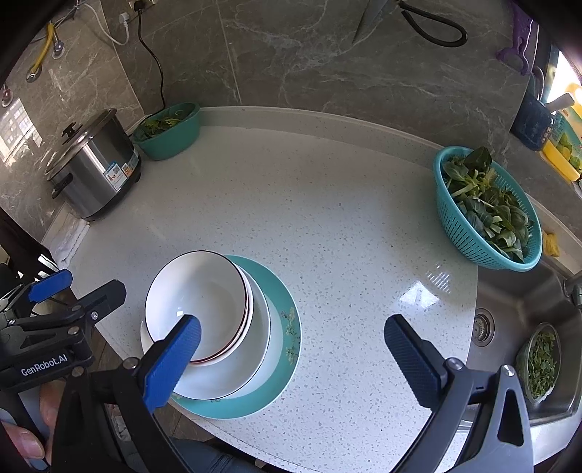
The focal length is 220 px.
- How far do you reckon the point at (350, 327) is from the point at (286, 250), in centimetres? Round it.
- 13 centimetres.
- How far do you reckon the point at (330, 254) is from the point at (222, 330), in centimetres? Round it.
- 17 centimetres.
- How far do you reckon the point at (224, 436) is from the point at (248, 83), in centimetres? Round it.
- 60 centimetres.
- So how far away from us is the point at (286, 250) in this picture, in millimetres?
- 303 millimetres.
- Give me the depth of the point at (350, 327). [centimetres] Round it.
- 25 centimetres.
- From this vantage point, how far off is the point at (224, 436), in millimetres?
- 190 millimetres.
